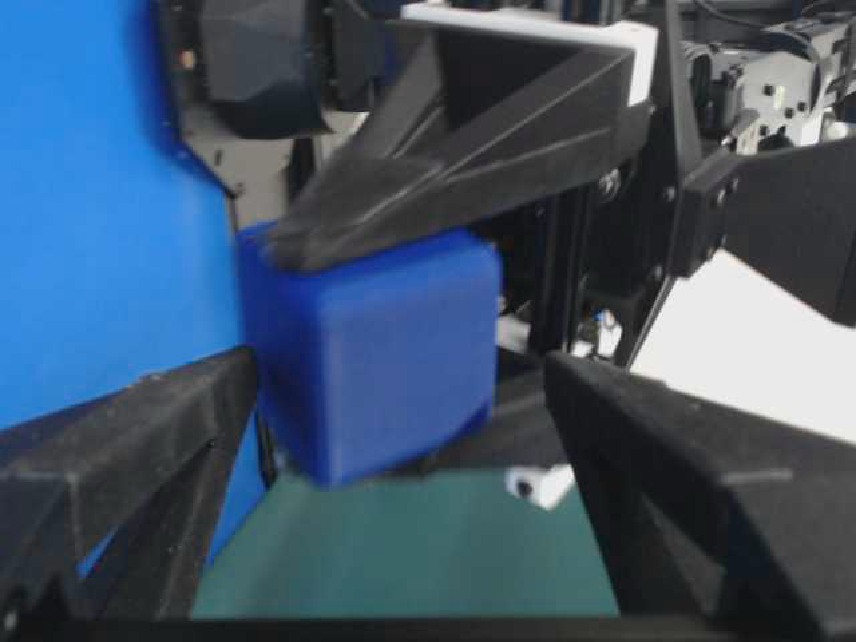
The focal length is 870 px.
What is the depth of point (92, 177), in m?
0.489
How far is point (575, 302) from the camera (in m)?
0.230
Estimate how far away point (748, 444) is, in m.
0.100
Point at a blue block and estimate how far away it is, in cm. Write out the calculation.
Location: (376, 347)
Edges: (363, 475), (370, 258)
Apparent size = sqrt((370 - 363)**2 + (475 - 258)**2) = 217 px
Physical size ~ 4.1 cm
Distance from the camera = focal length * physical size / apparent size = 870 * 4.1 / 217 = 16.4 cm
